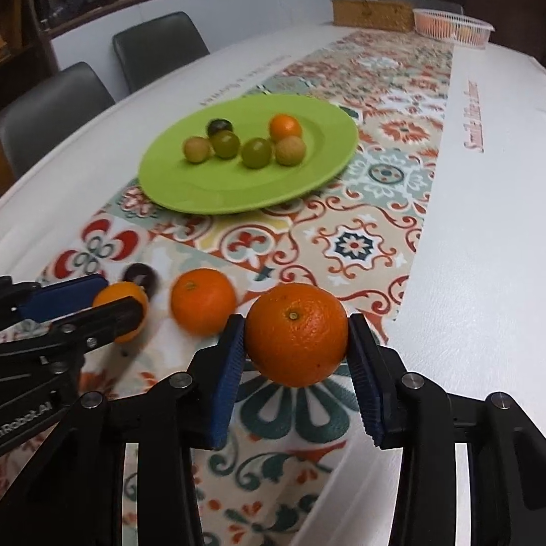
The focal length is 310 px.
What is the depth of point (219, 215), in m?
0.245
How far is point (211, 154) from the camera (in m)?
0.303
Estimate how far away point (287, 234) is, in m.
0.224
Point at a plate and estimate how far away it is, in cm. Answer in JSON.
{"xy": [217, 185], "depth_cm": 26.4}
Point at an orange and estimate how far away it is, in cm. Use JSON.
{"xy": [295, 331], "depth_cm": 9.9}
